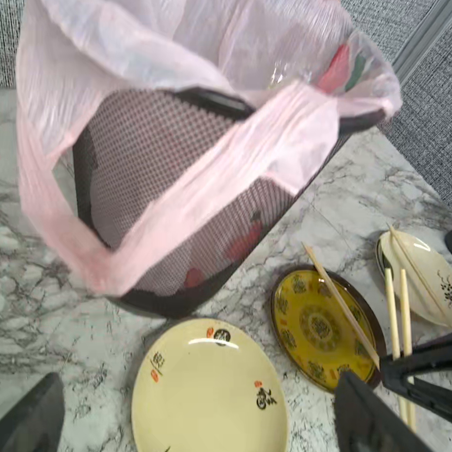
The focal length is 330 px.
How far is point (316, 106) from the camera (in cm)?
12.1
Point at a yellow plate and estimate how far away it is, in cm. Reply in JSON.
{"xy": [210, 418], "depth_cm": 29.9}
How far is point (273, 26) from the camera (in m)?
0.287
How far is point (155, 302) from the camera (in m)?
0.323
